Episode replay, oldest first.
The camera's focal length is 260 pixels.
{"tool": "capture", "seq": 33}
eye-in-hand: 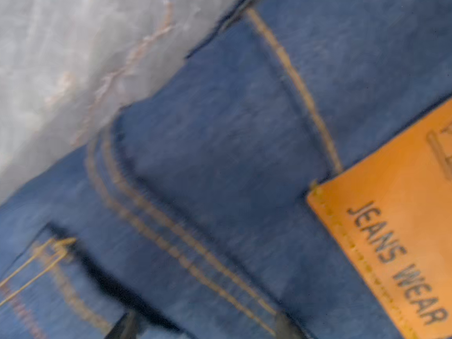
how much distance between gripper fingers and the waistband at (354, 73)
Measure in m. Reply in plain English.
Measured at the fingertips, my distance to the waistband at (354, 73) is 0.092 m.
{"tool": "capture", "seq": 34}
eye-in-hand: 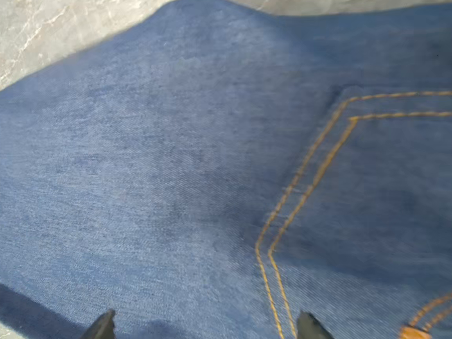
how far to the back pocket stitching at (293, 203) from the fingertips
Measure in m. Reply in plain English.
The back pocket stitching at (293, 203) is located 0.065 m from the end effector's fingertips.
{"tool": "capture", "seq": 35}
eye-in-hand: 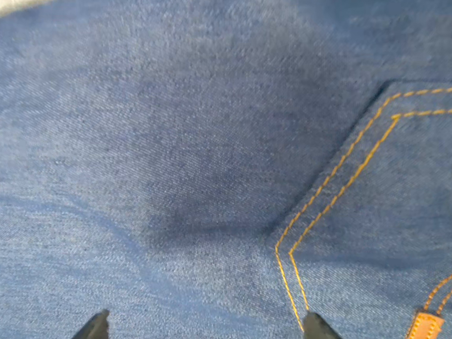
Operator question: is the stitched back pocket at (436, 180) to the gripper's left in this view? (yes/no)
no
